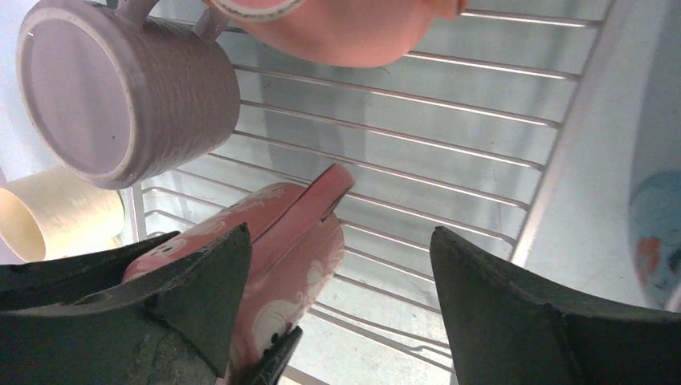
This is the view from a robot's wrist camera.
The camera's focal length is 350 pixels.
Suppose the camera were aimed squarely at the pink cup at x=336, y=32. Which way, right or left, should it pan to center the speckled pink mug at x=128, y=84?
Left

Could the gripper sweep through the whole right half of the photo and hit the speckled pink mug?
No

